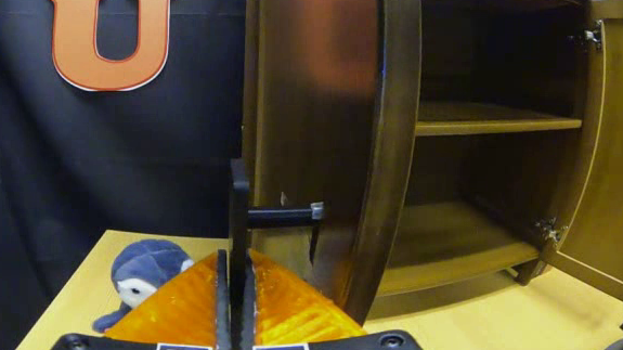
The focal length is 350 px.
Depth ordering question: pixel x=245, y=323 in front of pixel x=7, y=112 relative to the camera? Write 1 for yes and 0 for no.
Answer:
1
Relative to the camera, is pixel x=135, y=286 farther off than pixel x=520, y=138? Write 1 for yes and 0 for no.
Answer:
0
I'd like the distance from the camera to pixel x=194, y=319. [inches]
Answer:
about 3.8 inches
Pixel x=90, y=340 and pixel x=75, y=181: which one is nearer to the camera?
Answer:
pixel x=90, y=340
